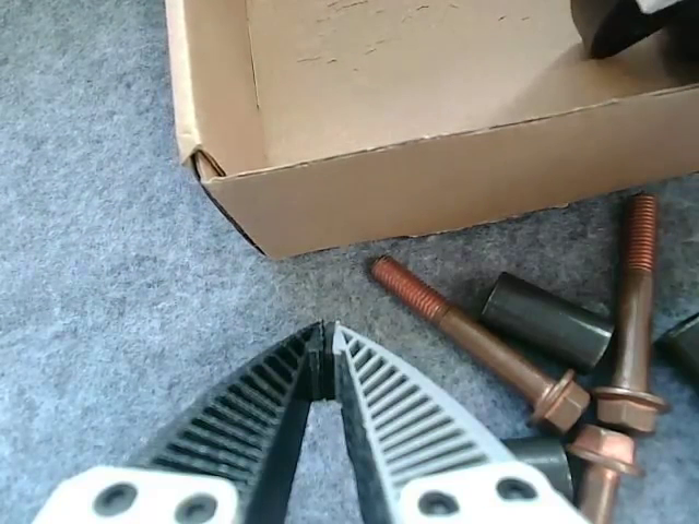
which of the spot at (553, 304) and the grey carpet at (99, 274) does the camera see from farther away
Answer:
The grey carpet at (99, 274)
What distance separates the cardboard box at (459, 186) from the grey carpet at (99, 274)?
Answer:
Around 125 mm
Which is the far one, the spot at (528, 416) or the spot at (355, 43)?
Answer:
The spot at (355, 43)
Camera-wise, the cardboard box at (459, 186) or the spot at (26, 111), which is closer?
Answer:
The cardboard box at (459, 186)
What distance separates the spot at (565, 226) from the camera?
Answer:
Around 159 mm
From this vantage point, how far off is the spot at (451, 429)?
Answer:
Around 90 mm
